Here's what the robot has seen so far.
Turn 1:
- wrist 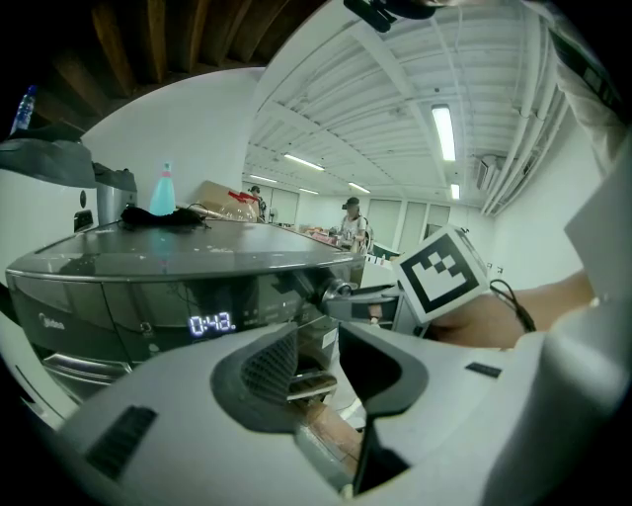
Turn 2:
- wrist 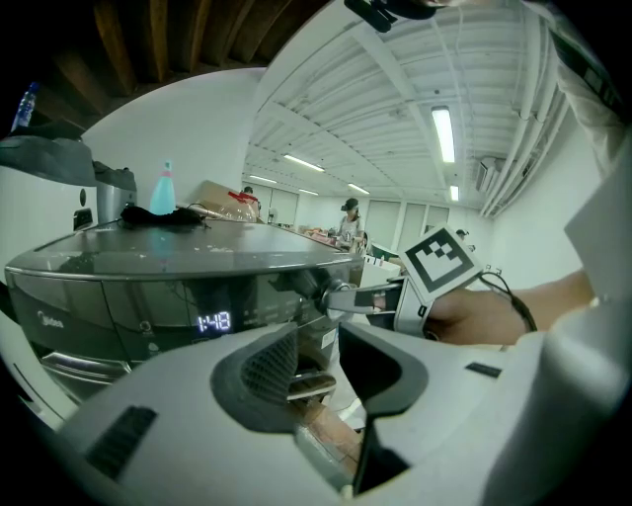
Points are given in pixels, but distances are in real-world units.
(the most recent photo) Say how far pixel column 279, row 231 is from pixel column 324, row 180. 18.1 feet.
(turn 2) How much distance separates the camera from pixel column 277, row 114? 6.0 feet.
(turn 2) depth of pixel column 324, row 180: 17.5 feet.
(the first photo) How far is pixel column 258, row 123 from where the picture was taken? 7.6 feet.
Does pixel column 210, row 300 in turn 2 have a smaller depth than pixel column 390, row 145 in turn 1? Yes.
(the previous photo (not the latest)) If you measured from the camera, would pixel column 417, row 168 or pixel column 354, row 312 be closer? Pixel column 354, row 312.
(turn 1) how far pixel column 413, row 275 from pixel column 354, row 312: 0.3 feet.
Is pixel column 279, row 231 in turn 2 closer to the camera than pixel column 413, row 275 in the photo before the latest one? No.
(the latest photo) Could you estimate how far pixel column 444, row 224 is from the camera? 0.4 feet.
